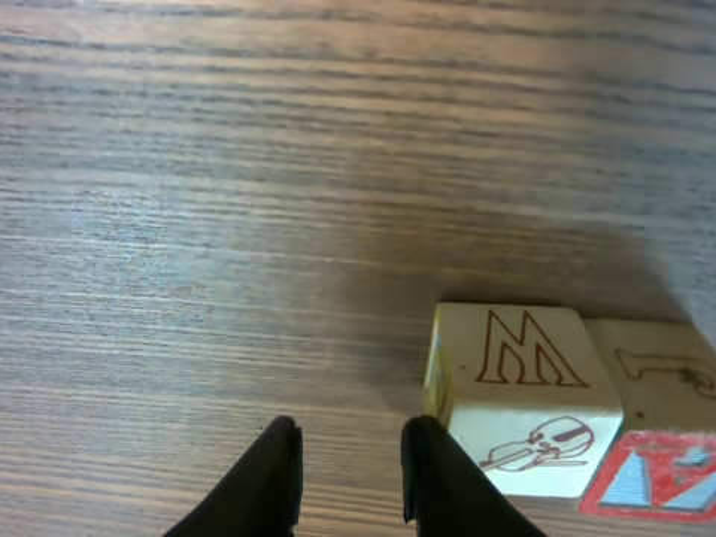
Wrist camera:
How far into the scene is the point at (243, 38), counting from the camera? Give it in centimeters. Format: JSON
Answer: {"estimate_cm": 7.9}
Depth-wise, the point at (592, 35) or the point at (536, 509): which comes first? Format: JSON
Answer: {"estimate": "point at (592, 35)"}
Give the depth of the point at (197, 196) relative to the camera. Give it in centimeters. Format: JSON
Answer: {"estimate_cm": 9.7}
